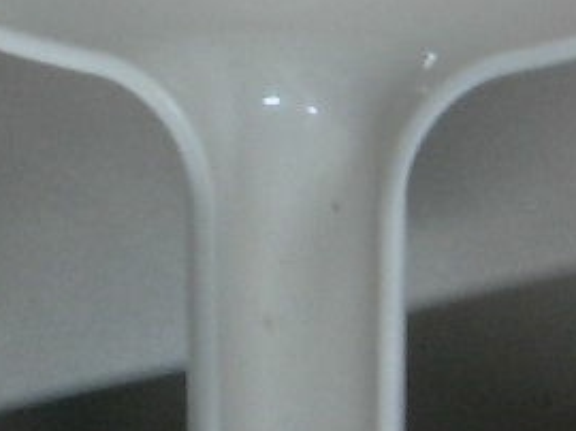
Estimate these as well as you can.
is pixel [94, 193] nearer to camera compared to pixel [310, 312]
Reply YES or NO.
NO.
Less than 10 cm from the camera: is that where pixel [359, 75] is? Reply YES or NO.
NO.
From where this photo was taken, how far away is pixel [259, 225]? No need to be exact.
14 cm.
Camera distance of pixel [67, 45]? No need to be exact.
15 cm.
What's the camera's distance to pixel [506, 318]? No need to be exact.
22 cm.
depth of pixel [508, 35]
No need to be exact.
16 cm.
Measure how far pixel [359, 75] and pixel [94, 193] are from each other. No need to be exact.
8 cm.
